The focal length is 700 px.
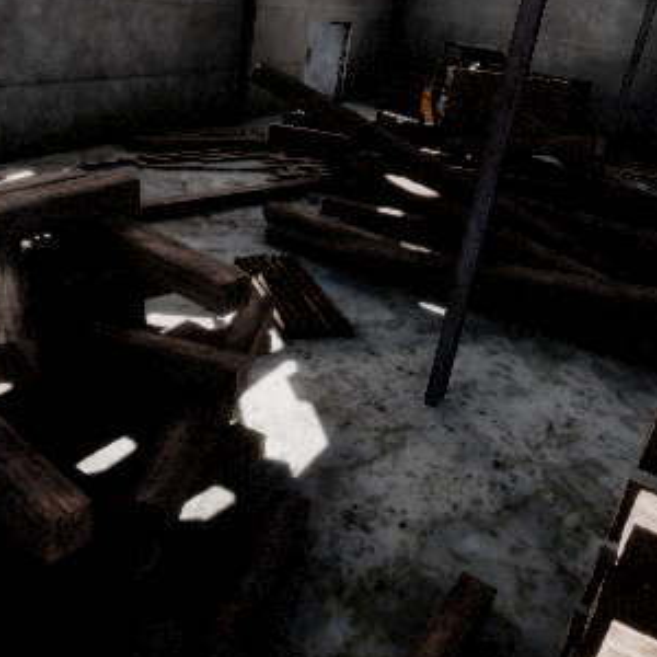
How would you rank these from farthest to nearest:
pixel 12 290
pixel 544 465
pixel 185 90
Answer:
pixel 185 90, pixel 544 465, pixel 12 290

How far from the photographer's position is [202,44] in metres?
14.1

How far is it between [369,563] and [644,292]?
466 cm

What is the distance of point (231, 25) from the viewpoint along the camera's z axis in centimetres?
1467

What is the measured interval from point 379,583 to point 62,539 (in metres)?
2.22

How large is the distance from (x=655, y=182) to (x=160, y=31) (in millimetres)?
11721

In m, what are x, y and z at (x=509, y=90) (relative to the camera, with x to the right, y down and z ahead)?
(1.35, -1.78, 5.19)

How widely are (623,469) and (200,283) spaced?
4033mm

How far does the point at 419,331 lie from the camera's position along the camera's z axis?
25.7 feet

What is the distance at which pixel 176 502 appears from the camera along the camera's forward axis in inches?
147

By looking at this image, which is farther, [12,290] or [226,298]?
[226,298]

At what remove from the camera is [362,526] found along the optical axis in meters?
4.99

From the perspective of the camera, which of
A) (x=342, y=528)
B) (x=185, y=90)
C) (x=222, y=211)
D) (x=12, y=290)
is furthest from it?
(x=185, y=90)

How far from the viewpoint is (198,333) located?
5.14m

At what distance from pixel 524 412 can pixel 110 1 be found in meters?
9.80

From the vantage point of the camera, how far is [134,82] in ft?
42.0

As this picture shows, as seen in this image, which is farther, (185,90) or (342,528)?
(185,90)

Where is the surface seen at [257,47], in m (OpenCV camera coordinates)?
(-1.64, -6.43, 15.75)

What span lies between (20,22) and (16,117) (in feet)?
4.60

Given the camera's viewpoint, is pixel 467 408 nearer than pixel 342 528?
No

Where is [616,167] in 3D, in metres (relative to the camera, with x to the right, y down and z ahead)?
(7.15, -4.01, 17.37)

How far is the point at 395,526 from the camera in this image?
504 centimetres

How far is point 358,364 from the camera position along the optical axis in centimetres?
699
